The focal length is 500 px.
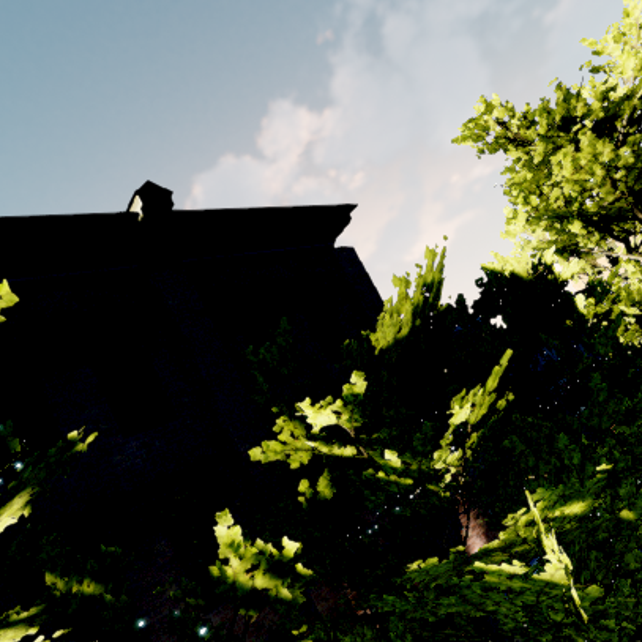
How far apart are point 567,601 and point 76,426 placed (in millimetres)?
6836

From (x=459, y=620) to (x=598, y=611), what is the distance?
1407 mm

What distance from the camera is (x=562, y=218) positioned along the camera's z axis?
17.0 meters

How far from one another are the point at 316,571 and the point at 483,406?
3210 mm

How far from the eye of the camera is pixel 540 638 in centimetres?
517

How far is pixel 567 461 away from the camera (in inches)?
233

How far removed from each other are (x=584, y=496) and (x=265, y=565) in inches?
127

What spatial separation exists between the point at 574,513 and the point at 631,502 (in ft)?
2.79

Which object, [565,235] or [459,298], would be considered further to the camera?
[565,235]

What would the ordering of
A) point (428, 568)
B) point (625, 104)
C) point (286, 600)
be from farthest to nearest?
1. point (625, 104)
2. point (428, 568)
3. point (286, 600)

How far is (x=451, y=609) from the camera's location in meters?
5.17

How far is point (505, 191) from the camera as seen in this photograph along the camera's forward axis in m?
17.5

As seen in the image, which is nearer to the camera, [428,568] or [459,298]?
[428,568]

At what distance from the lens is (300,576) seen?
420 cm

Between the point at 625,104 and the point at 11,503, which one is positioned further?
the point at 625,104

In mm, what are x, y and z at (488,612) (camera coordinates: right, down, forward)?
(1783, 3131, 5107)

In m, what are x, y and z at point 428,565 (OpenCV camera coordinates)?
(1.06, 2.44, 4.78)

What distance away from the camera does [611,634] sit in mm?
4904

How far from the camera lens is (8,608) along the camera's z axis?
19.3ft

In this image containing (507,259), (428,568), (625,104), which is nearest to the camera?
(428,568)

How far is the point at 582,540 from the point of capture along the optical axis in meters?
5.51

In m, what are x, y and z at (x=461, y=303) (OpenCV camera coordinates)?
(2.76, -0.28, 10.14)

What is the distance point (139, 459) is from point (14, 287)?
3.31 metres
